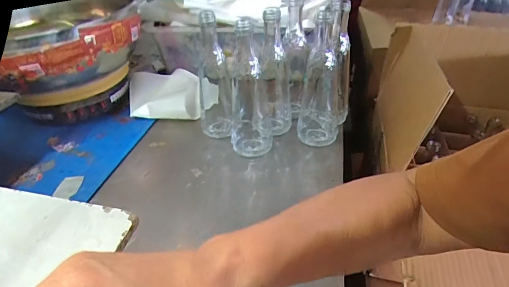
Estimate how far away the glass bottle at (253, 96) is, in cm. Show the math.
Opposite edges: (248, 20), (247, 157)
Actual span ≈ 21.2 cm
Span in pixels = √((248 - 247)² + (157 - 20)²) = 137 px
Focal length ≈ 330 px
Distance = focal length × actual span / span in pixels = 330 × 21.2 / 137 = 51.1 cm
